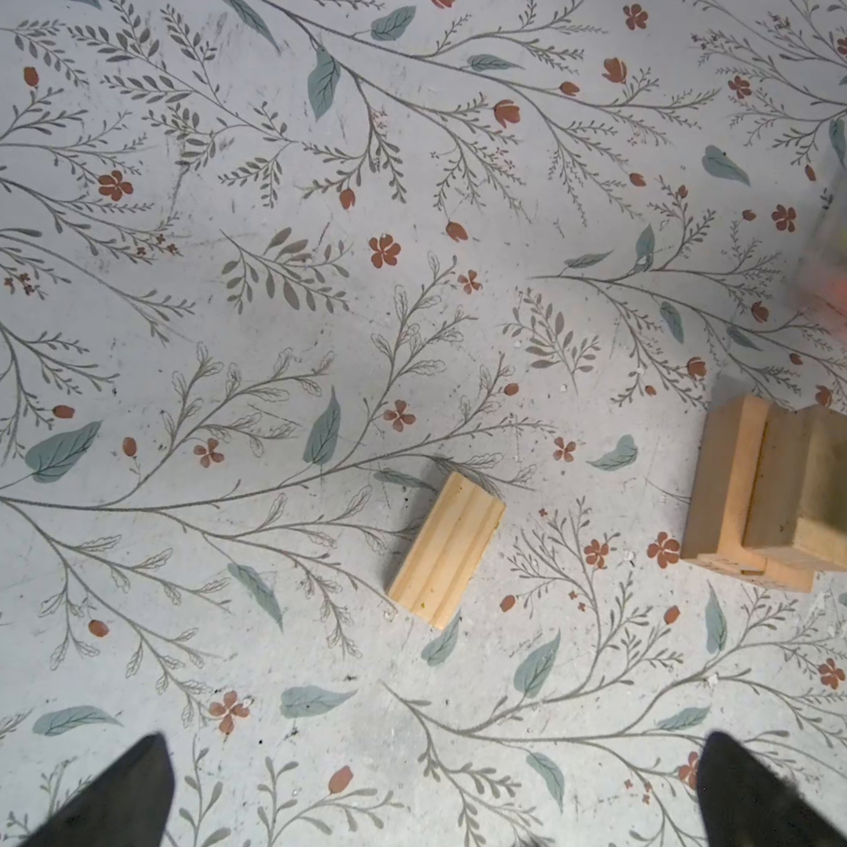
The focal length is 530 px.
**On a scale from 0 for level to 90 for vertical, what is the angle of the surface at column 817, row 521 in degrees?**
1 deg

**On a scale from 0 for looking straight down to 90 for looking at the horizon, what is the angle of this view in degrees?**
16 deg

